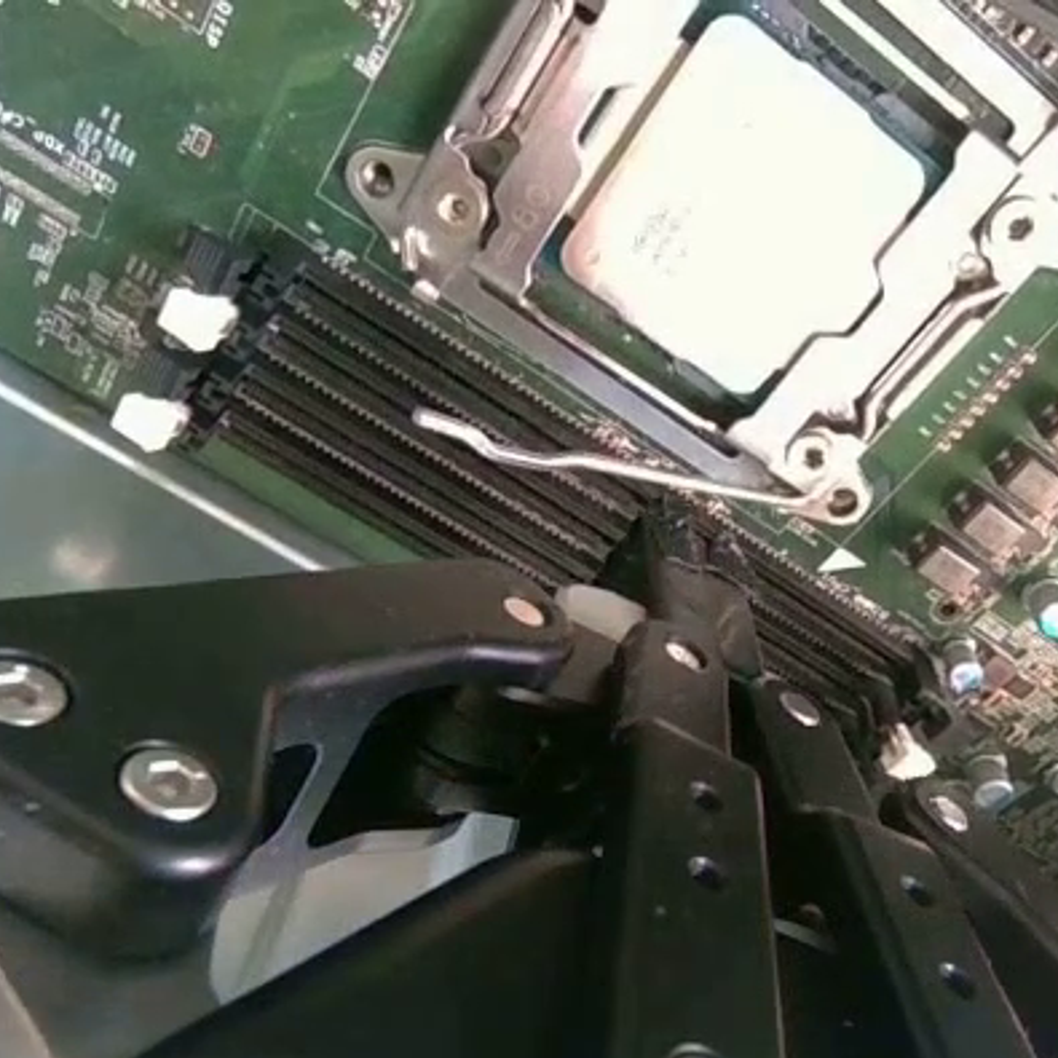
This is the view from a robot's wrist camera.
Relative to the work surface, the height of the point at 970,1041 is 118 mm.
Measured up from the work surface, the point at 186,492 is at 0 mm.
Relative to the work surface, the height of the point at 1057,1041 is 106 mm.
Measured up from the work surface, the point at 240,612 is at 91 mm.
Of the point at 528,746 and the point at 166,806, the point at 528,746 is lower.
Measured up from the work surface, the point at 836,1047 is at 116 mm.
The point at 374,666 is 91 mm above the work surface.
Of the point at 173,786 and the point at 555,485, the point at 555,485 is lower.
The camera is 161 mm above the work surface.
